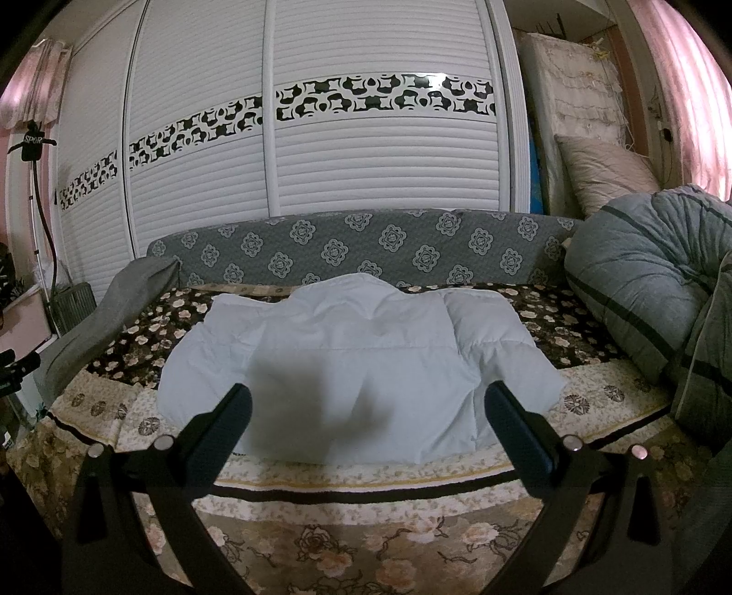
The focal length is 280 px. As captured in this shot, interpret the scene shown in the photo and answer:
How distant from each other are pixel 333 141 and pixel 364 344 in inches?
35.31

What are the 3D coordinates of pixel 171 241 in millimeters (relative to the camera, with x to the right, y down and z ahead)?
(-738, -232, 861)

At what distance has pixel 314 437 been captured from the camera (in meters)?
0.265

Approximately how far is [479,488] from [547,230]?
802 mm

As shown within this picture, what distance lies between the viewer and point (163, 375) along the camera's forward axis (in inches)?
11.79

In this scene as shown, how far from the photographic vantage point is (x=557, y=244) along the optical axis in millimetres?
747

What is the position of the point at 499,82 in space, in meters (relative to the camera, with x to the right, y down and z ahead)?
(0.536, -0.885, 0.775)

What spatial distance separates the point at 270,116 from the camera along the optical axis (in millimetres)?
876

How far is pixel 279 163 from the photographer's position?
95.3 centimetres

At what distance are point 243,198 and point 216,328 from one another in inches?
34.19

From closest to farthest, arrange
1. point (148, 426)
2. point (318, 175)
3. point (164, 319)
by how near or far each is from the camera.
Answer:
point (148, 426), point (164, 319), point (318, 175)

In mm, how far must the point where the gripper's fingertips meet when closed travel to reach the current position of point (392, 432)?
157

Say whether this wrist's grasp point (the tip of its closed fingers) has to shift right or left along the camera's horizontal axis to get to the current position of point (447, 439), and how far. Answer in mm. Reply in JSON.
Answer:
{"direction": "right", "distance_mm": 80}

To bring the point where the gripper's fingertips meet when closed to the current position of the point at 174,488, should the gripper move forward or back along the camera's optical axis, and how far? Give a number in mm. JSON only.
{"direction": "back", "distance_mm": 84}

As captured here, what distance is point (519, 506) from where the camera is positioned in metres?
0.207

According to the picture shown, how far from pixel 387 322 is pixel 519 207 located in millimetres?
920

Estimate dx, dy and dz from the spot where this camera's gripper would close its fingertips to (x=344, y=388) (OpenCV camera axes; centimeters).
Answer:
(-2.3, 4.9, 14.1)

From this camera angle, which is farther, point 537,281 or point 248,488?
point 537,281

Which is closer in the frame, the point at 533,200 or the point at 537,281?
the point at 537,281

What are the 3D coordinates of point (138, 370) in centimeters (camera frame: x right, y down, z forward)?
(-51.7, 15.3, 47.1)

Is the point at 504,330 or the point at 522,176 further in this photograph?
the point at 522,176

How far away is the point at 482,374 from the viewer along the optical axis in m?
0.273

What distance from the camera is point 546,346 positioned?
1.629ft

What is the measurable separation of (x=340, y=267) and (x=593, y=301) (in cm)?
69.6

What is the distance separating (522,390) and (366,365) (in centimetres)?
16.5

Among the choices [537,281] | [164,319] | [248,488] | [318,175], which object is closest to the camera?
[248,488]

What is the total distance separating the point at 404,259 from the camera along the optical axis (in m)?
0.797
